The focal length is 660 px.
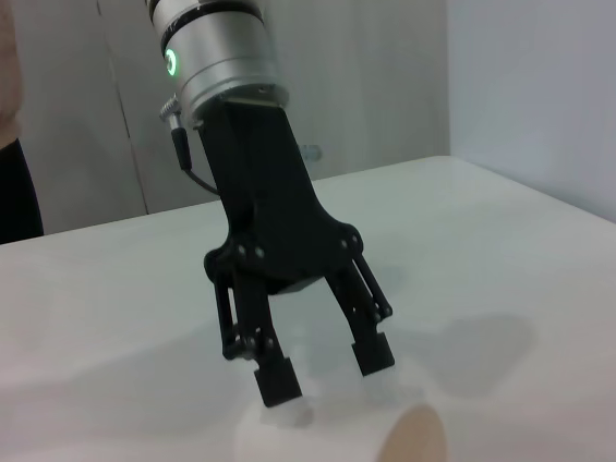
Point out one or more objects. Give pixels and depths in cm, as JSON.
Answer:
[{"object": "cup", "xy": [328, 450], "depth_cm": 36.4}]

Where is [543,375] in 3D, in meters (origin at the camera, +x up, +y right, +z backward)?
(-0.089, 0.145, -0.412)

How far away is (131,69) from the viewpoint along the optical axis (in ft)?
5.674

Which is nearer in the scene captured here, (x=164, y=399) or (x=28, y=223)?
(x=164, y=399)

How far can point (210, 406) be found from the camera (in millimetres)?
411

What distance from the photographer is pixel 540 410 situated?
381 mm

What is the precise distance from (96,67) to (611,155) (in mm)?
1416

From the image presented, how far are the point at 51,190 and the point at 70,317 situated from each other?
1.324 meters

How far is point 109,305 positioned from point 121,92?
130.5 centimetres

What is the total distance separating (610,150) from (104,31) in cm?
140.3

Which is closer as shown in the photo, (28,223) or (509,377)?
(509,377)

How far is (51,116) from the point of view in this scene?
5.599ft

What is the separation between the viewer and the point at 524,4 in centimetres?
65.5

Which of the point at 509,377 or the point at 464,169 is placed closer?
the point at 509,377

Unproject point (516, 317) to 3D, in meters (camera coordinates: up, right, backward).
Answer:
(-0.062, 0.149, -0.476)

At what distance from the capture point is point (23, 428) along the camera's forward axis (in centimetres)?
40.9

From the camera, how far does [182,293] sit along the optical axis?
560mm

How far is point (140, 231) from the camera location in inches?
27.69
